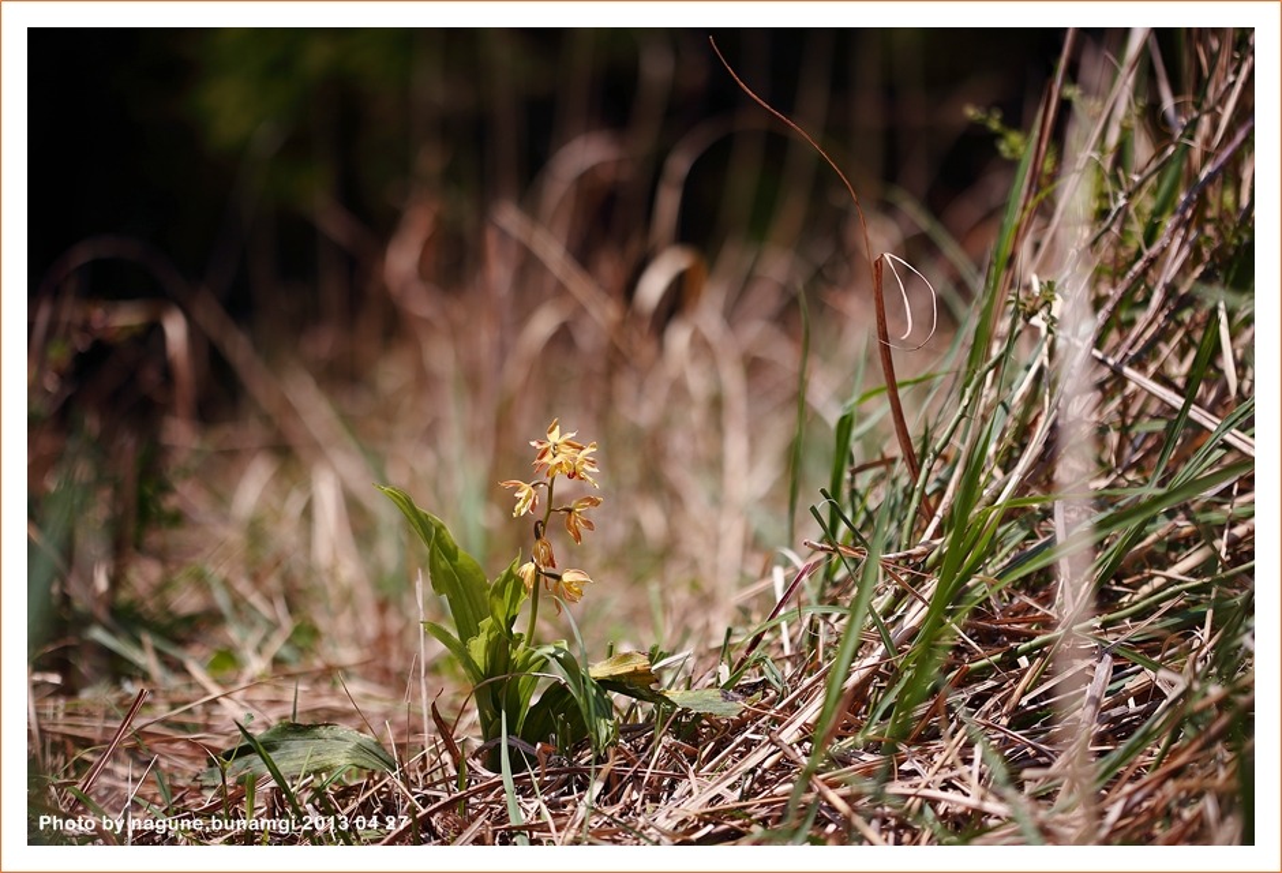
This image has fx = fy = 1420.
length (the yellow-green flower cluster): 151 millimetres
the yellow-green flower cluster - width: 68 millimetres
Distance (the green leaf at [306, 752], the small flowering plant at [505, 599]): 205 millimetres
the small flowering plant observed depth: 1159 millimetres
